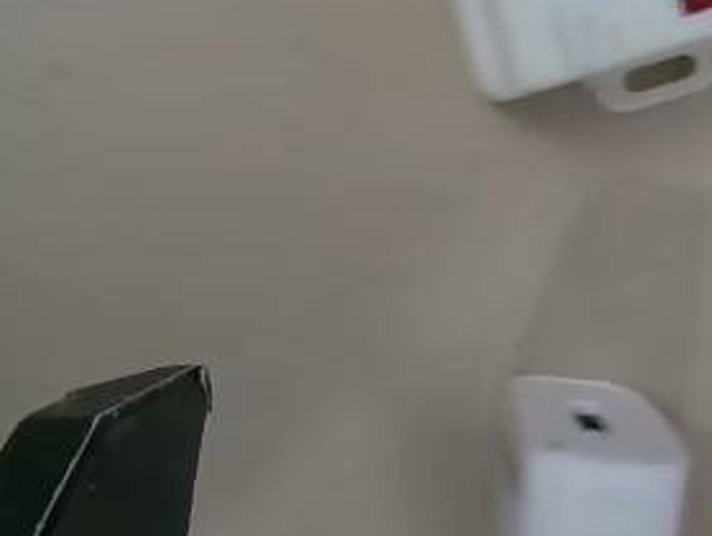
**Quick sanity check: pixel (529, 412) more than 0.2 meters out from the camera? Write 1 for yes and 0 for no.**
0

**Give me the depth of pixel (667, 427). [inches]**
It's about 6.0 inches away.

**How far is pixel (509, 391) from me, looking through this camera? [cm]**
It's about 16.5 centimeters away.

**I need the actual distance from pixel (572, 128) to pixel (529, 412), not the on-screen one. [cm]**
4.6 centimeters

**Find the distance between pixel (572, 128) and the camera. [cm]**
Around 16.0 centimeters.

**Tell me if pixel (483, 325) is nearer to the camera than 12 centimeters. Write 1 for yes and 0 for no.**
0

